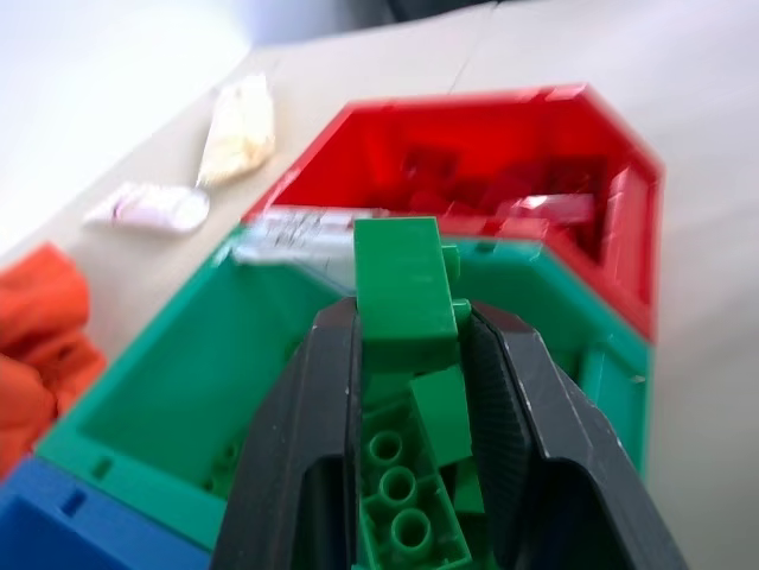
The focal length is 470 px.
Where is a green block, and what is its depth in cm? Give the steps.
Location: (403, 290)
Edges: (357, 299), (448, 287)
Span in pixels = √((448 − 357)² + (299 − 287)²) = 92 px
Real span ≈ 1.8 cm
Depth = focal length × real span / span in pixels = 470 × 1.8 / 92 = 9.2 cm
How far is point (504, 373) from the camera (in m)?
0.067
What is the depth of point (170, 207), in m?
0.406
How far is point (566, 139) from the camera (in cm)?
25.2
